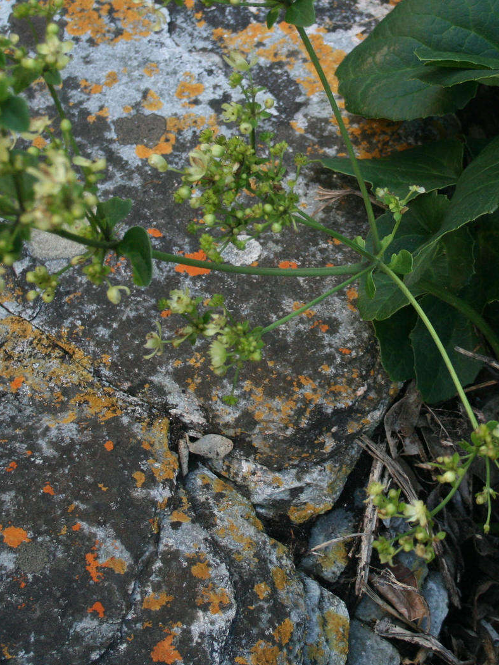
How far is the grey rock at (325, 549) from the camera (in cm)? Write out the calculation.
Opposite edges: (342, 507), (319, 579)
Actual size ≈ 2.7 cm
Size in the image = √((342 - 319)² + (579 - 507)²) = 76 px
Focal length ≈ 1190 px
Depth = focal length · actual size / size in the image = 1190 · 2.7 / 76 = 42.3 cm
